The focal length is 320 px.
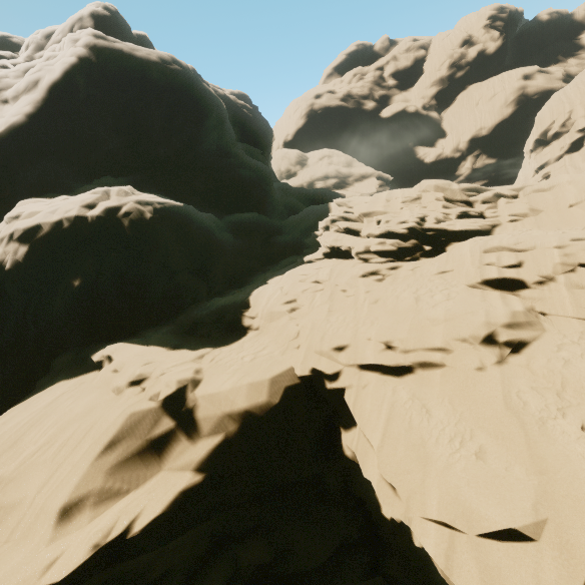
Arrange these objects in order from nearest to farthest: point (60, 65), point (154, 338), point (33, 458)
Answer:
1. point (33, 458)
2. point (154, 338)
3. point (60, 65)

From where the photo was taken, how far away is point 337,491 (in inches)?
373

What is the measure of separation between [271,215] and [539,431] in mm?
25247

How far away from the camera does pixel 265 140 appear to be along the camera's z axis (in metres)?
54.0

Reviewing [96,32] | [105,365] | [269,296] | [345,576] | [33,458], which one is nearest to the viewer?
[33,458]

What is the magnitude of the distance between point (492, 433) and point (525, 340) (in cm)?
325

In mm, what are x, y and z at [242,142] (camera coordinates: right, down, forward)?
(-7534, -22928, 49277)

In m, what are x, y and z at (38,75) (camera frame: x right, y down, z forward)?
(-19.07, -16.31, 24.43)

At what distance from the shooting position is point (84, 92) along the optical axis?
25243 mm

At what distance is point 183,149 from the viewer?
28.6 meters

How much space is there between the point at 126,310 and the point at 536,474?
48.8 feet

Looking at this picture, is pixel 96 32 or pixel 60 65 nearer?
pixel 60 65

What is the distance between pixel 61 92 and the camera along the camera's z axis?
78.3 feet

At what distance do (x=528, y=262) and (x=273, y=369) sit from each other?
8800 mm

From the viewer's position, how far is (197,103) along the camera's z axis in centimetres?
2935

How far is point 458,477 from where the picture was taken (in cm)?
527

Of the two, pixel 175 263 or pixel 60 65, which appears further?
pixel 60 65

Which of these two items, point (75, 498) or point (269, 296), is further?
point (269, 296)

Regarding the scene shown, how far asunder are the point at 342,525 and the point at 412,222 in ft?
40.2

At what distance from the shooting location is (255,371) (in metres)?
10.3

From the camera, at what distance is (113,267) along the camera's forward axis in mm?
14064

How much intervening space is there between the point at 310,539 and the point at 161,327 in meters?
9.75

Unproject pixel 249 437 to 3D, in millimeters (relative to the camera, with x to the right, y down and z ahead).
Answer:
(-1215, 4171, 9238)
